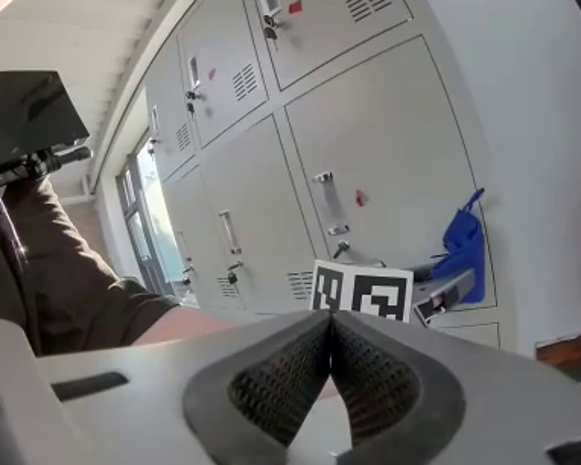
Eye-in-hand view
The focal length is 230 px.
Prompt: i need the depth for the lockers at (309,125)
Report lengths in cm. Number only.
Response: 36.7

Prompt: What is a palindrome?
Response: A palindrome is a word or phrase that reads the same forwards and backwards.

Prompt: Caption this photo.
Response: A gripper's view of a row of grey metal lockers, with black-and-white markers in front and a person at the left.

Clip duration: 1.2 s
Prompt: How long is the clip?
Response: The clip is 1.2 s long.

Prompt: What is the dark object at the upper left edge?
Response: A black screen-like device on a mount

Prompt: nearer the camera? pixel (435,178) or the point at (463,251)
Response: point at (463,251)

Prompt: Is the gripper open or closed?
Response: The gripper looks closed, with its finger tips touching.

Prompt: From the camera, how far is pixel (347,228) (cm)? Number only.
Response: 37.8

